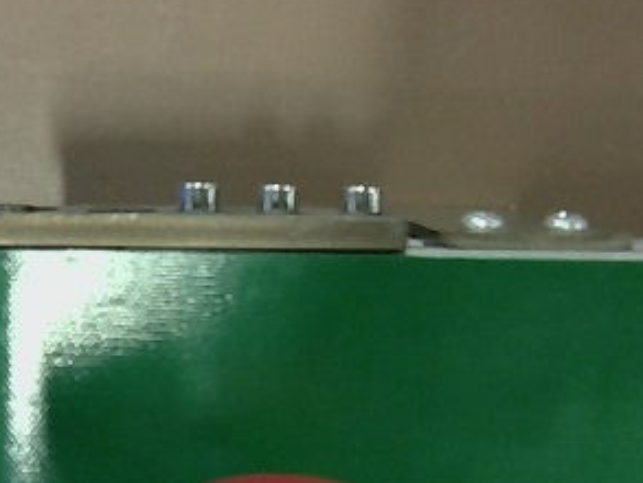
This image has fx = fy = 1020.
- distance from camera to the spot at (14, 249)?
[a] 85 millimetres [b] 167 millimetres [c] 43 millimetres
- b
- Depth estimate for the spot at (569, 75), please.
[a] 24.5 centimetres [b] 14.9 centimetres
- a
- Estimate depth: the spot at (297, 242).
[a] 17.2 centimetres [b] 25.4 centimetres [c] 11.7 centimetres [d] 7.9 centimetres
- a
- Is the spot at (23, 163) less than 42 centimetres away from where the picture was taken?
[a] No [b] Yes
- b
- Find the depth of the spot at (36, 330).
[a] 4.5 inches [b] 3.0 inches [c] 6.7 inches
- c
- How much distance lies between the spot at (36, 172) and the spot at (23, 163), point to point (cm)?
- 0.4 centimetres
